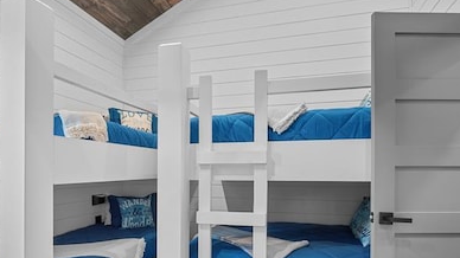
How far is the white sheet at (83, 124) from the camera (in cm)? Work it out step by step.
Endpoints: (61, 122), (107, 128)
Actual size: about 26.9 cm
Size in the image = sqrt((107 - 61)^2 + (128 - 122)^2) = 46 px
Focal length: about 370 px
Depth = focal length * actual size / size in the image = 370 * 26.9 / 46 = 216.4 cm
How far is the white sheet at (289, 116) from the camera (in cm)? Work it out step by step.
Endpoints: (268, 111), (306, 111)
Actual size: about 23.2 cm
Size in the image = 306 - 268 = 38 px
Depth = focal length * actual size / size in the image = 370 * 23.2 / 38 = 225.9 cm
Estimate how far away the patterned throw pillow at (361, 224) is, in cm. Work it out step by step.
Endpoints: (363, 197), (363, 247)
Actual size: about 38.3 cm
Size in the image = 247 - 197 = 50 px
Depth = focal length * actual size / size in the image = 370 * 38.3 / 50 = 283.4 cm
